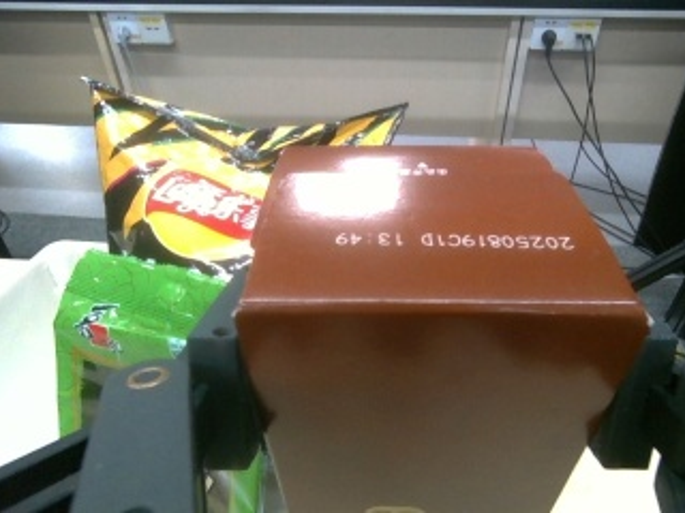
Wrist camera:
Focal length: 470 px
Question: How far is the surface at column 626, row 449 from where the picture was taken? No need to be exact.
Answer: The depth of the surface at column 626, row 449 is 0.08 meters.

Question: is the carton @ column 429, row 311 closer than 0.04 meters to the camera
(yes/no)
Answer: no

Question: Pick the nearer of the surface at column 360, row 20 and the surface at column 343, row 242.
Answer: In this photo, of the surface at column 360, row 20 and the surface at column 343, row 242, the one closer to the camera is the surface at column 343, row 242.

